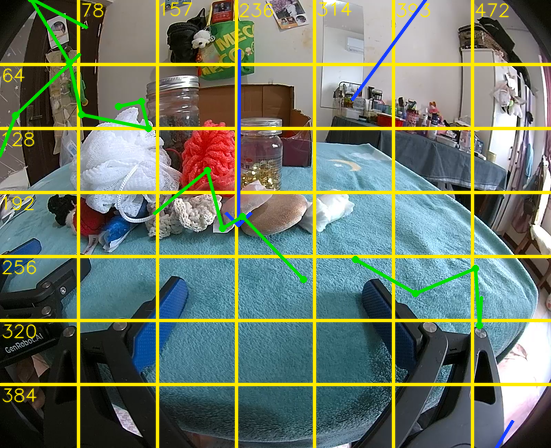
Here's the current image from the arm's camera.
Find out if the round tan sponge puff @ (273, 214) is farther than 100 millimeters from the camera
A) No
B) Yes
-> B) Yes
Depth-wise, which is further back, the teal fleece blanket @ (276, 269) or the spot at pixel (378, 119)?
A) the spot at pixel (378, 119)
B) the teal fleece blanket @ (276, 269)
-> A) the spot at pixel (378, 119)
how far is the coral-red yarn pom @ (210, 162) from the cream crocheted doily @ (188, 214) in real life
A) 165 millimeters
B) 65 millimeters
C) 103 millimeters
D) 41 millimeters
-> D) 41 millimeters
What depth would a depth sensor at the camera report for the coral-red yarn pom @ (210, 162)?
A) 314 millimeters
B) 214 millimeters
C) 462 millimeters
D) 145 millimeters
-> D) 145 millimeters
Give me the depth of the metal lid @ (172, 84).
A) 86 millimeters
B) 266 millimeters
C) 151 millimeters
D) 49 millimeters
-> C) 151 millimeters
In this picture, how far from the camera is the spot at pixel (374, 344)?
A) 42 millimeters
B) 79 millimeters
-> B) 79 millimeters
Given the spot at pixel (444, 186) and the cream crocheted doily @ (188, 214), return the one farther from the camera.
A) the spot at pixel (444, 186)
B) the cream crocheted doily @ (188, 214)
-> A) the spot at pixel (444, 186)
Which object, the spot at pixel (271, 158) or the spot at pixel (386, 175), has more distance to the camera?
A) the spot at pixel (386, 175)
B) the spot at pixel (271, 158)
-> A) the spot at pixel (386, 175)
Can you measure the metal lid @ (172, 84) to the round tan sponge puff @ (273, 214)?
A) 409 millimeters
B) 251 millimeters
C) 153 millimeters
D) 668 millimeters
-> C) 153 millimeters
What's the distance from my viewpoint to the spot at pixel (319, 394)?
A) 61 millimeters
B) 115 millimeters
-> A) 61 millimeters
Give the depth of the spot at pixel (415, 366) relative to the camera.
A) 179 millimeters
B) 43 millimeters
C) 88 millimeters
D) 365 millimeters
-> B) 43 millimeters
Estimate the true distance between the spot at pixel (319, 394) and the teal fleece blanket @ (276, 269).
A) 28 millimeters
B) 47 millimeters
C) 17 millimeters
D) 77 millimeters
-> D) 77 millimeters
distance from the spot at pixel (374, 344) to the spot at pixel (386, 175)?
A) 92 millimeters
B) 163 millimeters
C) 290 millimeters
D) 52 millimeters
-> C) 290 millimeters
